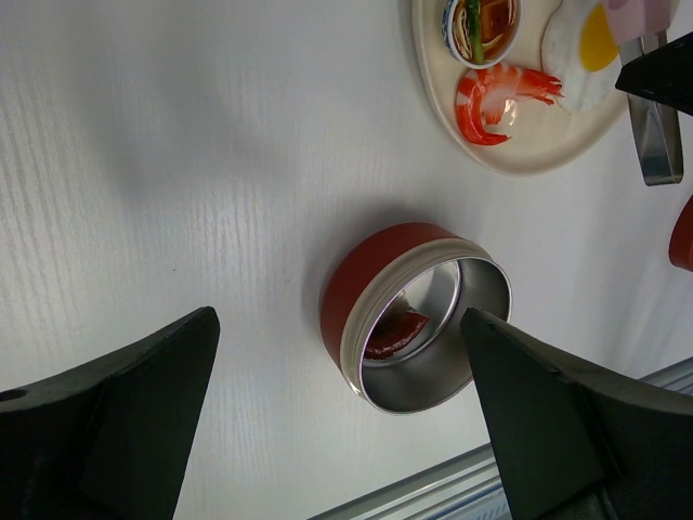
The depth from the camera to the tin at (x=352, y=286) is 9.2 inches.
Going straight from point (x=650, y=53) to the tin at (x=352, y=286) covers 7.5 inches.
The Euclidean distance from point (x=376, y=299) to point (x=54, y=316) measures 6.1 inches.
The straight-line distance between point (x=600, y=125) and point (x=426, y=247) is 7.1 inches.
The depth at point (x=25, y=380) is 8.0 inches.
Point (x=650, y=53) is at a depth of 8.2 inches.
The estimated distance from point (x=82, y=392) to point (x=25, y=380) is 6.7 inches.
